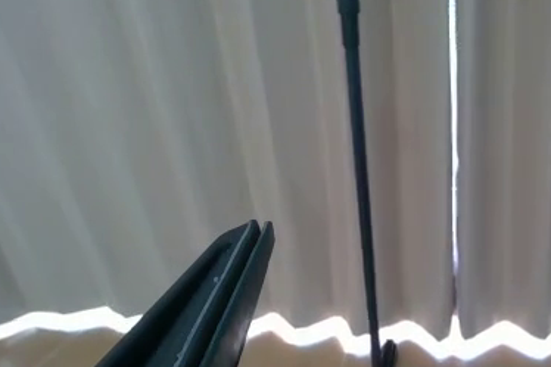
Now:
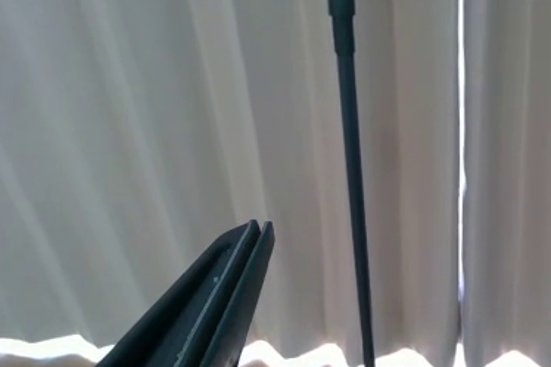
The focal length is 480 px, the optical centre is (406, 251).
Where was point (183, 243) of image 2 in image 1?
[204, 223]
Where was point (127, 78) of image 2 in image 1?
[157, 72]
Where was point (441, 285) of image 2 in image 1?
[437, 258]
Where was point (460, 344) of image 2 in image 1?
[455, 315]
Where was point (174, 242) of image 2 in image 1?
[195, 222]
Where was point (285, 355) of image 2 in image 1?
[295, 325]
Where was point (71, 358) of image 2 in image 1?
[100, 330]
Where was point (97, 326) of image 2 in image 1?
[125, 298]
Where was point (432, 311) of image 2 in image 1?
[430, 283]
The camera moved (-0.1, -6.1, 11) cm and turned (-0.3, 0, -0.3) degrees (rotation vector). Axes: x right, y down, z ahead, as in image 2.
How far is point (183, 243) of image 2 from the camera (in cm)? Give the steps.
In image 1: (204, 223)
Lens distortion: small
With the camera's turn undone = (204, 223) rotated by (0.3, 0, 0.3) degrees = (204, 219)
Disparity in y = 219 - 243 = -24 px
Pixels from centre = 219 - 251 = -32 px
Depth = (focal length × move down - pixels from centre × move ahead) / disparity = (480 × (-6.1) - (-32) × 11) / (-24) = (-2928 - (-352)) / (-24) = -2576 / (-24) = 107.3 cm
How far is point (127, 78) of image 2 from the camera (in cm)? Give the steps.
In image 1: (157, 72)
Lens distortion: small
With the camera's turn undone = (157, 72) rotated by (0.3, 0, 0.3) degrees = (157, 68)
Disparity in x = 157 - 127 = 30 px
Pixels from centre = 157 - 406 = -249 px
Depth = (focal length × move right - pixels from centre × move ahead) / disparity = (480 × (-0.1) - (-249) × 11) / 30 = (-48 - (-2739)) / 30 = 2691 / 30 = 89.7 cm
